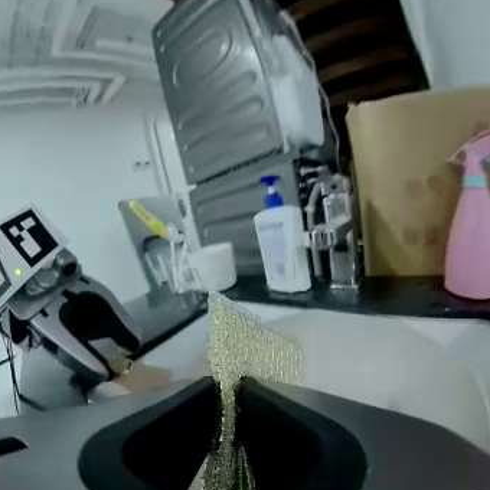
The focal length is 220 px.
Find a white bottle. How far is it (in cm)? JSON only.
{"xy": [281, 231], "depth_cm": 34.6}
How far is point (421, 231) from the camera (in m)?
0.28
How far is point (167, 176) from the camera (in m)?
2.42
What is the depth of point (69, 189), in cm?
165.3
